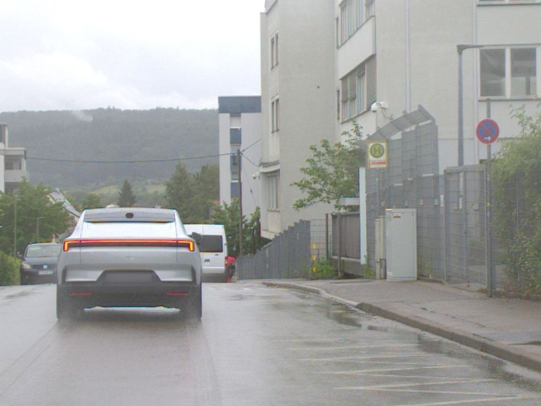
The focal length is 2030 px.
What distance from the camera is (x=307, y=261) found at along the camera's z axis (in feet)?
260

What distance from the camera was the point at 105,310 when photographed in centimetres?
2676

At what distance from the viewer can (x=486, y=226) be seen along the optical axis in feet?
119

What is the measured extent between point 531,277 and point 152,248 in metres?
7.75

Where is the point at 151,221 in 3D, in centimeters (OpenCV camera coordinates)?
(-158, 25, 2707)

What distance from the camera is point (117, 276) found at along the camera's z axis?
86.1 ft

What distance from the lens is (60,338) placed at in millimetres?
23283

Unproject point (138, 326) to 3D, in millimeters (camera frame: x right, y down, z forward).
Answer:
(-1697, 1591, 26208)

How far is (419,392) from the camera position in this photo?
16.3m

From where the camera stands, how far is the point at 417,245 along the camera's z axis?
138ft

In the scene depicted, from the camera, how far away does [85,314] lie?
86.9ft

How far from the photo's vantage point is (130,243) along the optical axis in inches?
1035

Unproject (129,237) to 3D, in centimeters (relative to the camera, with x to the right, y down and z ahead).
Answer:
(-185, 45, 2656)
